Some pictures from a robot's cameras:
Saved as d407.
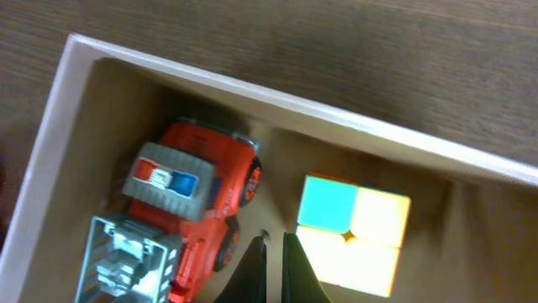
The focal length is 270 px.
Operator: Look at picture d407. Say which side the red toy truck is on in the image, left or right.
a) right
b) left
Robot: b)
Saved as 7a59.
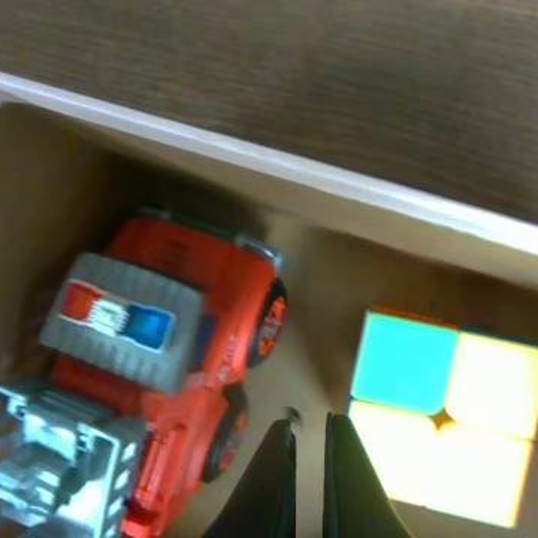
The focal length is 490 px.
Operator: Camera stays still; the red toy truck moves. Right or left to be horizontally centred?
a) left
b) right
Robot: b)
